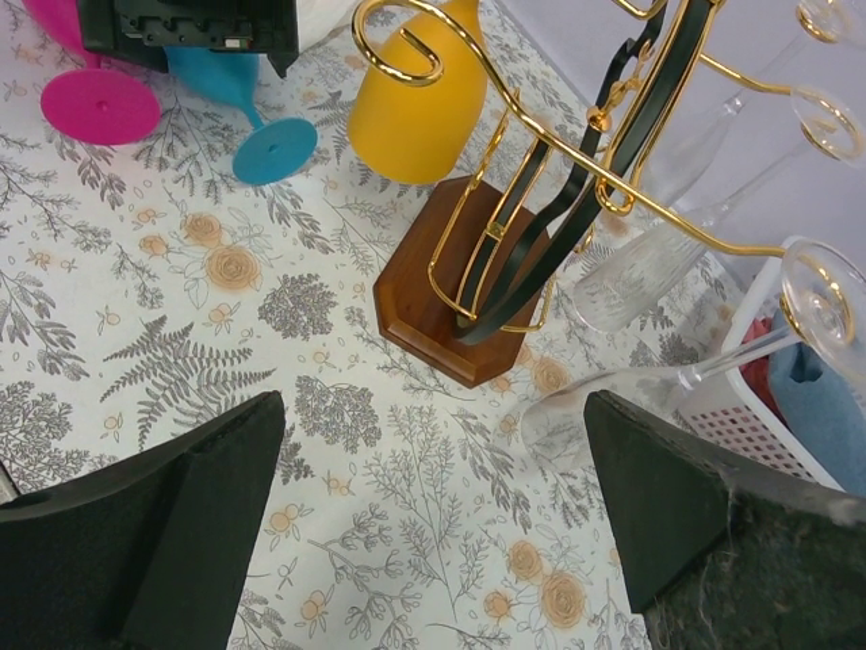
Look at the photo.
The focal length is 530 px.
Q: you're the gripper. is the white basket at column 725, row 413 less than 1 m from your fingertips?
a. No b. Yes
A: b
